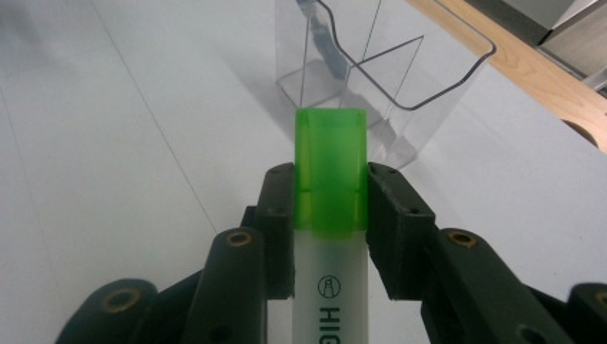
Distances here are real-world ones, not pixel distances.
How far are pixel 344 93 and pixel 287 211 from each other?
0.129 m

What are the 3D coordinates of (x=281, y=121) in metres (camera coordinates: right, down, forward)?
(-0.017, -0.040, 0.250)

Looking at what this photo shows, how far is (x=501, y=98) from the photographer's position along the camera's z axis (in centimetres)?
28.1

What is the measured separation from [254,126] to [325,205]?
0.169 meters

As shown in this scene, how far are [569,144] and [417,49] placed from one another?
174 millimetres

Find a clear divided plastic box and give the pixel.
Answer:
[371, 65]

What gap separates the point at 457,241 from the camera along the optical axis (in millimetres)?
69

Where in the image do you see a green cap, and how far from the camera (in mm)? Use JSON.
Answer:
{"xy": [329, 172], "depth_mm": 90}

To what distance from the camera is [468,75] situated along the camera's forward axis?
0.521 feet

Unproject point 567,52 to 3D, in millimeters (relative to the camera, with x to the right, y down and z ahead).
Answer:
(1136, -511, 1326)

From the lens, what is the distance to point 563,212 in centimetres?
22.6

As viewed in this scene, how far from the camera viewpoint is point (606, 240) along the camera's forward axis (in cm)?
21.8

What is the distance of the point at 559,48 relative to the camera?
52.63 inches

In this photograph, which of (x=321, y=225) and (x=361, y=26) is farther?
(x=361, y=26)

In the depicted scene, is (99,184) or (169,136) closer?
(99,184)

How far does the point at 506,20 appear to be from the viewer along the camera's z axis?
1383mm

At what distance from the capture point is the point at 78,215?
0.201m

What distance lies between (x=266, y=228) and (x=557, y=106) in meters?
0.362

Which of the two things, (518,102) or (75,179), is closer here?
(75,179)
